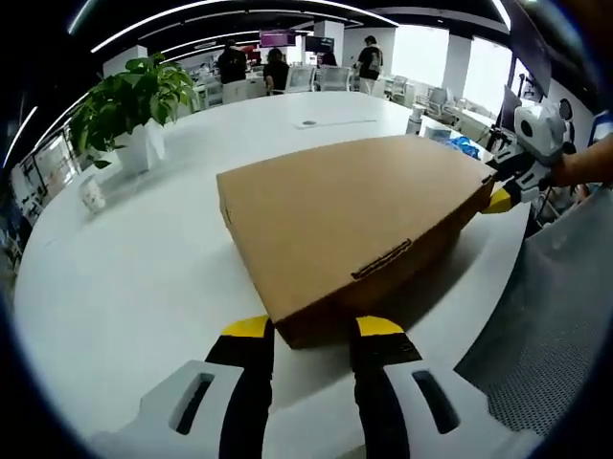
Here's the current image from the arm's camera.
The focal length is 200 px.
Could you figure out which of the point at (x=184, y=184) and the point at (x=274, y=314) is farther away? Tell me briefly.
The point at (x=184, y=184), by depth.
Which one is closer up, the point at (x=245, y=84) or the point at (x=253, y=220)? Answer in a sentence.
Pretty sure it's the point at (x=253, y=220).
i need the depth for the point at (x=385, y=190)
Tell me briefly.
About 15.0 cm from the camera.
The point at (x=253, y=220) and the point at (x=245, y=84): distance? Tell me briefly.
Roughly 304.6 cm.
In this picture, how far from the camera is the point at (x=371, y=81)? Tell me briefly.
About 294.3 cm.
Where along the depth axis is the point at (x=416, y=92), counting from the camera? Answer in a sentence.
It's about 341.6 cm away.
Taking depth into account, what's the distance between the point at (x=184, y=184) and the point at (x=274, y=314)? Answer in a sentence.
The distance is about 35.5 cm.
